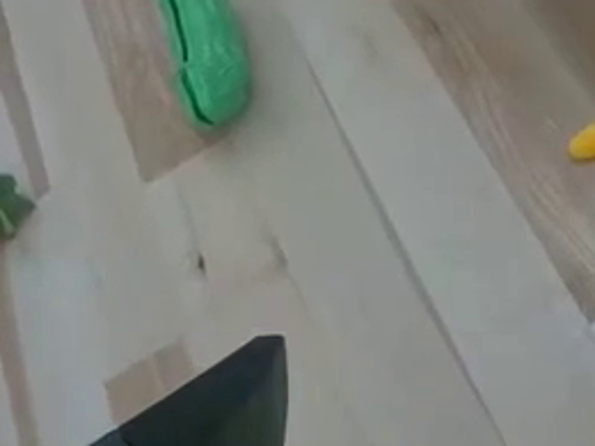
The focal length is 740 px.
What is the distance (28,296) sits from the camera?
0.342 metres

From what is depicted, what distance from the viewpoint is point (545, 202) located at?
0.262 meters

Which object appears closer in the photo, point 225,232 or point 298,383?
point 298,383

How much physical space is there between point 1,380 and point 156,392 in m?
0.077

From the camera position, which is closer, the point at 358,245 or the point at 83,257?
the point at 358,245

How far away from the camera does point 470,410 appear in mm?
247

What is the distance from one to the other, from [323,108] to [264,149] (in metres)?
0.031

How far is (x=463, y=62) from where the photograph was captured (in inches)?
11.69

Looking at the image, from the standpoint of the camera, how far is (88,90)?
1.226 ft

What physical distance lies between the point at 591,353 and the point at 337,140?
0.132 m

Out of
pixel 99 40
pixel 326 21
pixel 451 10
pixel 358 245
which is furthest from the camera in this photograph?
pixel 99 40

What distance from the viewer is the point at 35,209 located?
0.359 m

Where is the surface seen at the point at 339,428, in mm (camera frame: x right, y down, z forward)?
(16, 73, 263)

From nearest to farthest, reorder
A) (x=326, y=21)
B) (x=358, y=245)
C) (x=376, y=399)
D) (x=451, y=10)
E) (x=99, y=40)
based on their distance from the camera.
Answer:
1. (x=376, y=399)
2. (x=358, y=245)
3. (x=451, y=10)
4. (x=326, y=21)
5. (x=99, y=40)

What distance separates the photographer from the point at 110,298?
0.323 metres

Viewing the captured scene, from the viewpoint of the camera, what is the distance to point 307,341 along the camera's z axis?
0.919ft

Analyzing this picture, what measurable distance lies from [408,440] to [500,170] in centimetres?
10.4

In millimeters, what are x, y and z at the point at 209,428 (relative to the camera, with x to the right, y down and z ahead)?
(-9, 21, 76)

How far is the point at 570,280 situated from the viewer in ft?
0.817

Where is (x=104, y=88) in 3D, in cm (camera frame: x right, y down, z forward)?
(-9.1, -6.5, 37.0)

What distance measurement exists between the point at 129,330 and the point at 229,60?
0.389ft

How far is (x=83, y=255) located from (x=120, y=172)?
1.59 inches

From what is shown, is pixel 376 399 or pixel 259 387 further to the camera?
pixel 376 399
